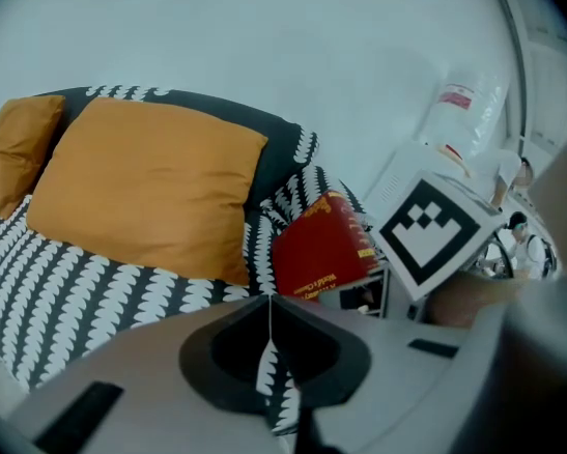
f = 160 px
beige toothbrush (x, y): Not visible
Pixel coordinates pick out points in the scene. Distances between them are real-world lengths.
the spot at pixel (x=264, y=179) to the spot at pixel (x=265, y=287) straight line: 0.318 m
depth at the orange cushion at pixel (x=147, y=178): 0.189 m
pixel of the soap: No soap in view
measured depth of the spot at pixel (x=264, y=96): 0.384 m
